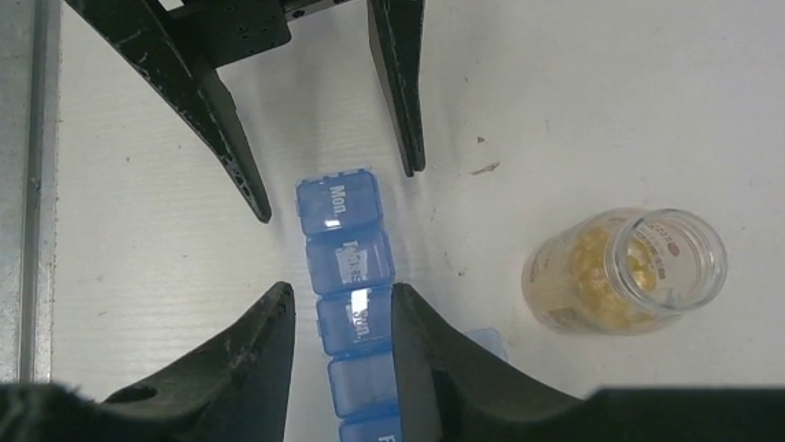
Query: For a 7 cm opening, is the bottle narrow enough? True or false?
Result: True
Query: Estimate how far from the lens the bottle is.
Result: 18.1 cm
